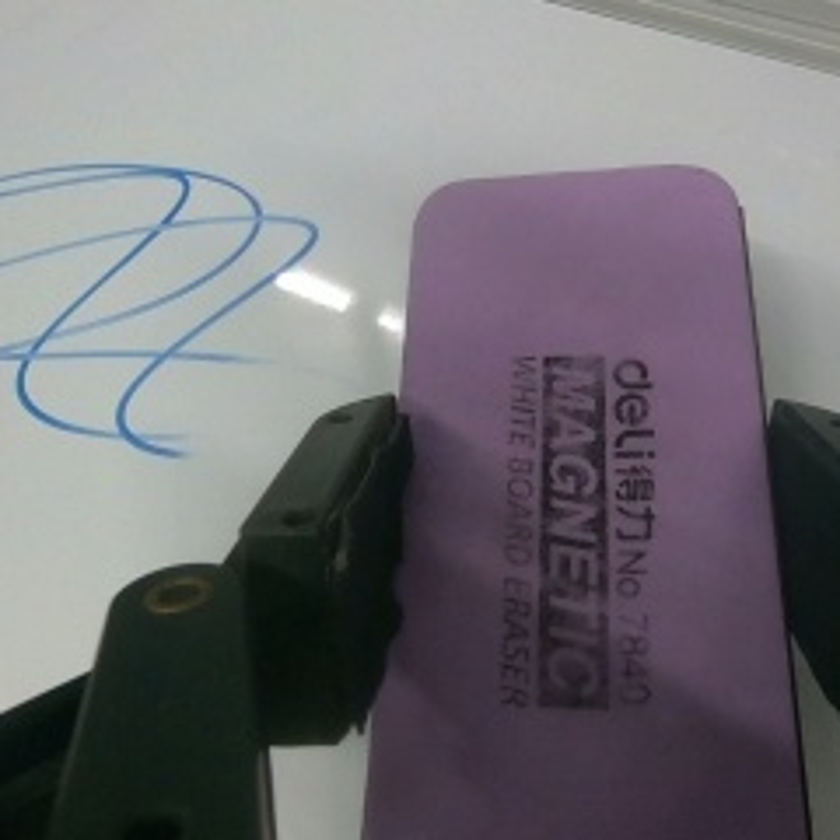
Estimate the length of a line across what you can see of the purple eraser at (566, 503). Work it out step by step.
True size: about 4.1 cm
Opposite edges: (407, 503), (768, 503)
Apparent size = 768 - 407 = 361 px
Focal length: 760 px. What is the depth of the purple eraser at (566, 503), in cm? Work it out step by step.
Depth = focal length * true size / apparent size = 760 * 4.1 / 361 = 8.6 cm
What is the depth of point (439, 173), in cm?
15.7
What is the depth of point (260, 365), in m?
0.14
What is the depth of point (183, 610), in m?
0.06
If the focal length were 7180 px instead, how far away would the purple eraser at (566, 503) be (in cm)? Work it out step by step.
Depth = focal length * true size / apparent size = 7180 * 4.1 / 361 = 81.5 cm
